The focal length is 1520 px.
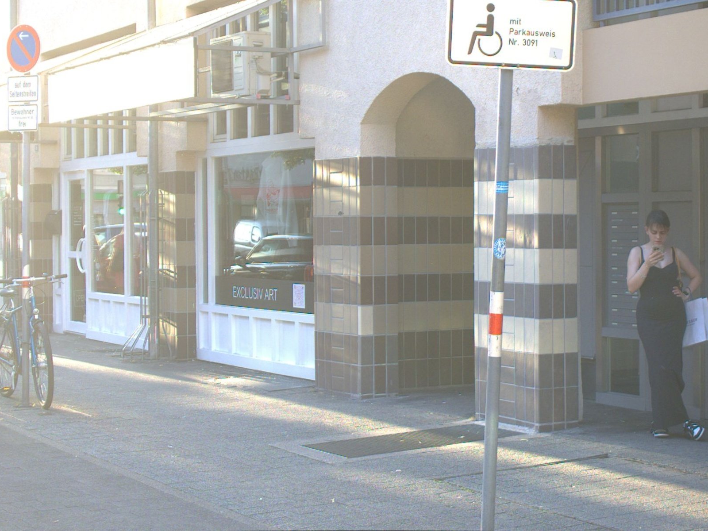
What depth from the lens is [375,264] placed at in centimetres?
1279

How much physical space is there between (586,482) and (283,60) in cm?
611

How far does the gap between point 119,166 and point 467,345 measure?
680 centimetres

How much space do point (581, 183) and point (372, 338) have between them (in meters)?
2.81

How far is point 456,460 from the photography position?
9941mm

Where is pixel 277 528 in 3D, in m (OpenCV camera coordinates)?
(-0.41, 1.38, 8.00)

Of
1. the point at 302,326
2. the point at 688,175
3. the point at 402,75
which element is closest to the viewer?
the point at 688,175

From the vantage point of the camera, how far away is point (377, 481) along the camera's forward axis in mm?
9321

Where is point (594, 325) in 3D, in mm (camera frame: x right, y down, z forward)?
(1817, 450, 11485)

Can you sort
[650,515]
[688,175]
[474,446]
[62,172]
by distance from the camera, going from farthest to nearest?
1. [62,172]
2. [688,175]
3. [474,446]
4. [650,515]

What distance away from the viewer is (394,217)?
12.8 meters

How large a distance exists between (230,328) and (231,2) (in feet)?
11.0

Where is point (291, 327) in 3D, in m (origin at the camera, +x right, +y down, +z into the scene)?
(-0.60, 0.60, 14.78)

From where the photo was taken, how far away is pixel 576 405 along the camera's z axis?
10752mm

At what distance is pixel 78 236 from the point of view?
20.2 metres

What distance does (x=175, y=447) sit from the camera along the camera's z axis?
1084cm

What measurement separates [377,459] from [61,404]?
3517 millimetres

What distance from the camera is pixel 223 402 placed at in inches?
519

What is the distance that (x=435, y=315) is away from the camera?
13.4 metres

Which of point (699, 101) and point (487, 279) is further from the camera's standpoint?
point (487, 279)

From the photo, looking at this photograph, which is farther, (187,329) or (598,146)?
(187,329)

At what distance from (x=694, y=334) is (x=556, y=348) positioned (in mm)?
975
